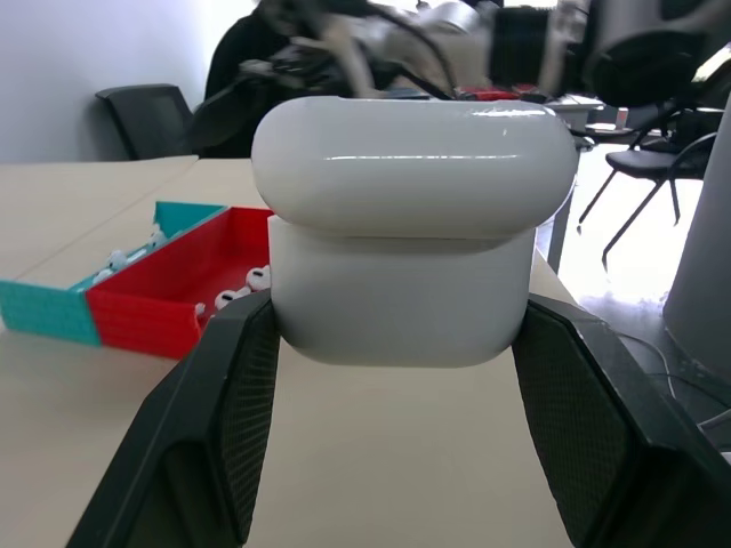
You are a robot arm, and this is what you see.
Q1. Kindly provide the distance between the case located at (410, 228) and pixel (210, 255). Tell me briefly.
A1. The 3D distance between the case located at (410, 228) and pixel (210, 255) comes to 31.7 centimetres.

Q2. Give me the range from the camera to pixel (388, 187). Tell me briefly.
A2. From the viewpoint of this photo, pixel (388, 187) is 7.0 centimetres away.

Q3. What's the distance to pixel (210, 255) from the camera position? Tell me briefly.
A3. From where the picture was taken, pixel (210, 255) is about 36.3 centimetres away.

